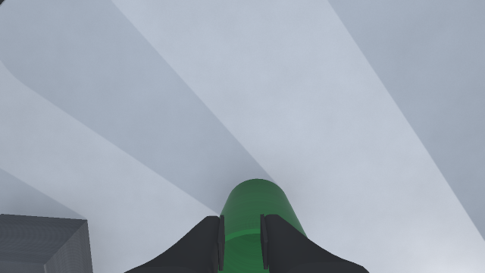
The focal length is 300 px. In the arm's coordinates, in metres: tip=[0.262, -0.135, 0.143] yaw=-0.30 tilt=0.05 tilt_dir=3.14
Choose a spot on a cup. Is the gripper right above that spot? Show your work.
Cup: at (247, 221)
Where the gripper would land: (246, 156)
Gap right in the picture ≈ 0.001 m
Gap up in the picture ≈ -0.010 m
Picture right, in the arm's axes = (cos(yaw), sin(yaw)) = (cos(-0.30), sin(-0.30)) = (0.955, -0.296)
Picture up, in the arm's axes = (-sin(yaw), cos(yaw)) = (0.296, 0.955)
Move = gap right · picture right + gap up · picture up = 0.001 · (0.955, -0.296) + (-0.010) · (0.296, 0.955) = (-0.002, -0.010) m
New position = tip + move = (0.262, -0.135) + (-0.002, -0.010) = (0.260, -0.145) m
Distance to move = √((-0.002)² + (-0.010)²) = 0.010 m
Lined up (within 0.02 m)? 0.010 < 0.02, so yes
